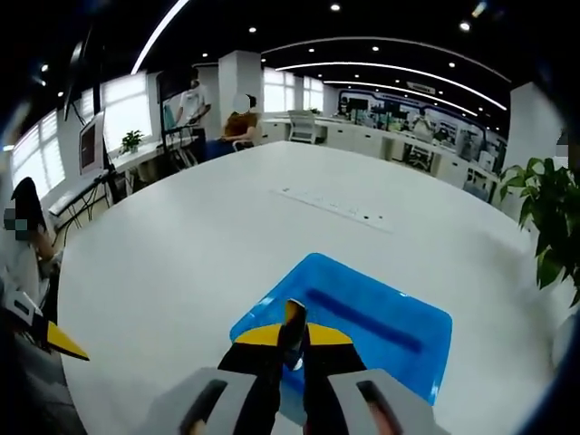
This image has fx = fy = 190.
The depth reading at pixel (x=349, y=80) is 440 cm.
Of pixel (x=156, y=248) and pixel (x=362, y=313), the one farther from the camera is pixel (x=156, y=248).
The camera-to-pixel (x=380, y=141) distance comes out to 203 cm.
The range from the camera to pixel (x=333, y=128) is 233 cm.
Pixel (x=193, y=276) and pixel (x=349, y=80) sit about 658 cm from each other.
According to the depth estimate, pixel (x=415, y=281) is 23 cm from the camera.
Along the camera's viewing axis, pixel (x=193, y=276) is 23 cm out.
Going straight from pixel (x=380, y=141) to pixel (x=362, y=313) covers 243 cm.
